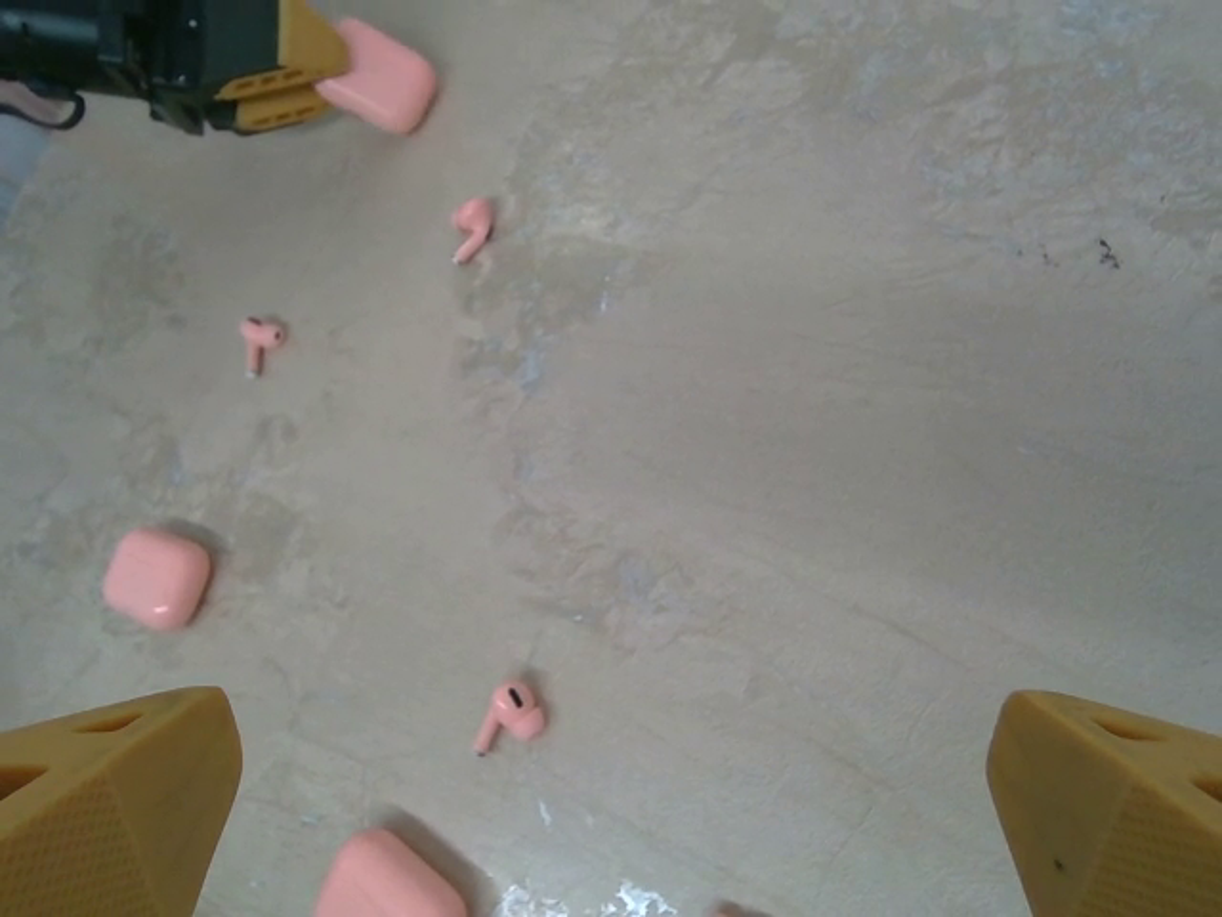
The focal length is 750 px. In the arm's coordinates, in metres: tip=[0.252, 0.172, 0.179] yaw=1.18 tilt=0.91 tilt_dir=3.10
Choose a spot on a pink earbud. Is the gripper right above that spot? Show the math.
Pink earbud: pixel (472, 218)
Where the gripper would land: (825, 737)
Error right in the image: about -0.141 m
Error up in the image: about 0.231 m
Image right, in the arm's axes = (cos(yaw), sin(yaw)) = (cos(1.18), sin(1.18)) = (0.381, 0.925)
Image up, in the arm's axes = (-sin(yaw), cos(yaw)) = (-0.925, 0.381)
Move = error right * image right + error up * image up = -0.141 * (0.381, 0.925) + 0.231 * (-0.925, 0.381) = (-0.267, -0.042) m
New position = tip + move = (0.252, 0.172) + (-0.267, -0.042) = (-0.015, 0.130) m
Distance to move = sqrt((-0.267)^2 + (-0.042)^2) = 0.270 m
Lined up (within 0.02 m)? 0.270 >= 0.02, so no
